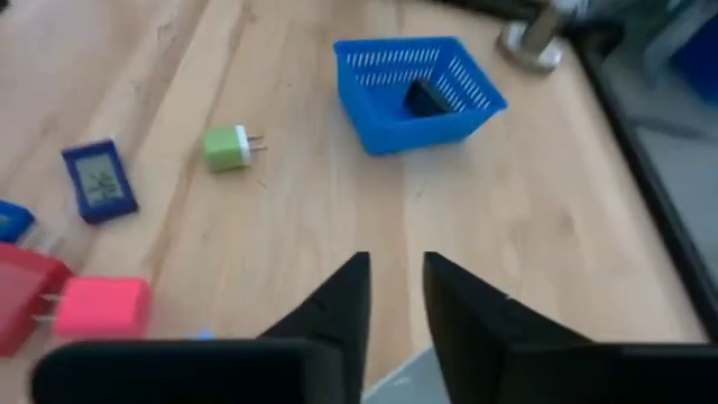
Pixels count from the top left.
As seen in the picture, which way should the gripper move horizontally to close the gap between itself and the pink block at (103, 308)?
left

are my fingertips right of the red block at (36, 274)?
yes

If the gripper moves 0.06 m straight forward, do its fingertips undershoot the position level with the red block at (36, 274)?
yes

